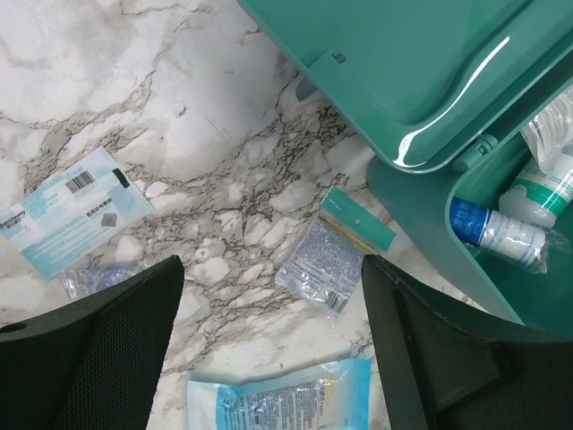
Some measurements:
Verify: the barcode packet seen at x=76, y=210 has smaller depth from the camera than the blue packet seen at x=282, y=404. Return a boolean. True
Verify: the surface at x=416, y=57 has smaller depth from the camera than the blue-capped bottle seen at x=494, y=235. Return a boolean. True
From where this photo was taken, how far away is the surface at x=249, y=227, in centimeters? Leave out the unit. 29.4
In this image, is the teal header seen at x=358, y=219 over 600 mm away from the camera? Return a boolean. False
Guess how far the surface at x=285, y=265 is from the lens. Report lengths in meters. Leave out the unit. 0.297
